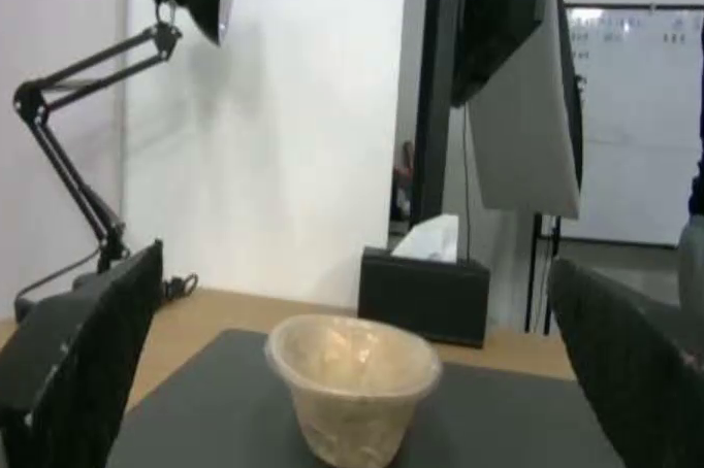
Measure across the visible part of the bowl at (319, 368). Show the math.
Physical span: about 13.2 cm
Endpoints: (268, 339), (410, 421)
Span in pixels = sqrt((410 - 268)^2 + (421 - 339)^2) = 164 px
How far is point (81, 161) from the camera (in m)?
0.99
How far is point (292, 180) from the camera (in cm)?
96.0
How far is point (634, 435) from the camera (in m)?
0.10
